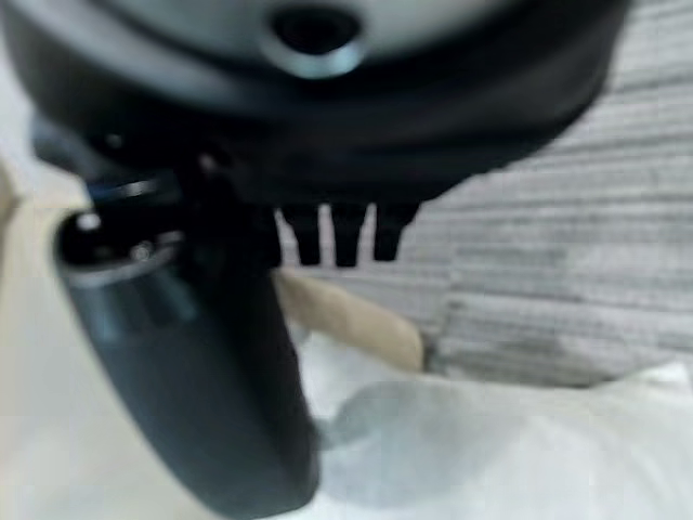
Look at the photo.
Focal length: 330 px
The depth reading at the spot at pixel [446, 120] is 5.1 centimetres.
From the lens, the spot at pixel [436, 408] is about 17.8 centimetres away.
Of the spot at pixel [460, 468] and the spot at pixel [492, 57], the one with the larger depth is the spot at pixel [460, 468].
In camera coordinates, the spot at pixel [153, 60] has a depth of 4.4 centimetres.
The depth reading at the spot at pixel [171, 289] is 6.2 centimetres.
